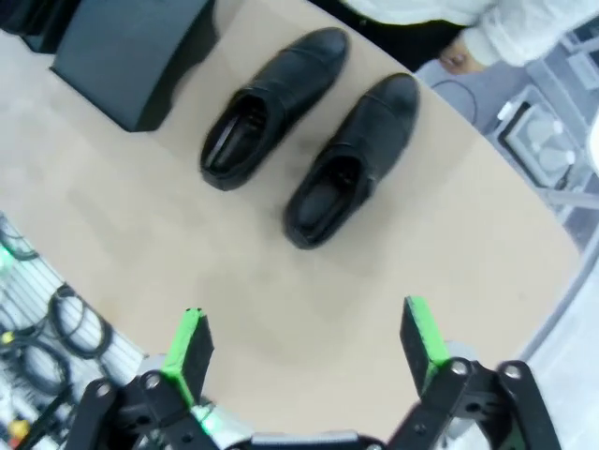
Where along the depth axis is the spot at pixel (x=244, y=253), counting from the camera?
0.474 m
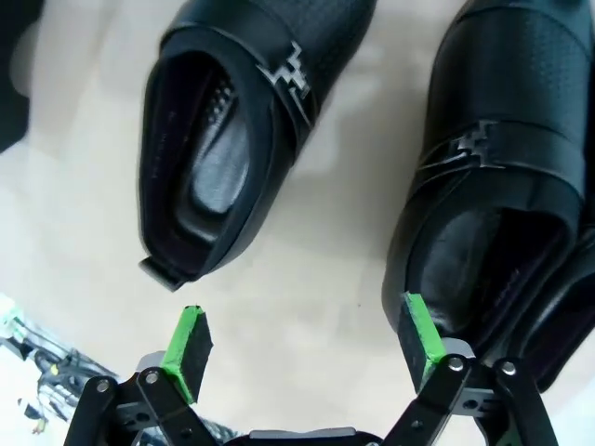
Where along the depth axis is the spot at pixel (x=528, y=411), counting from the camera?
0.065 m
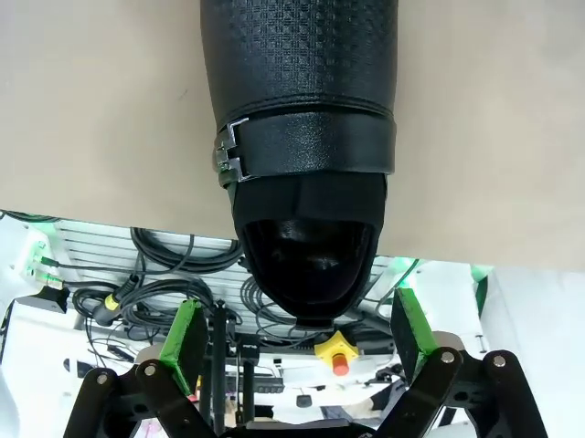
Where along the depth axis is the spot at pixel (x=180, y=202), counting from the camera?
0.247 m
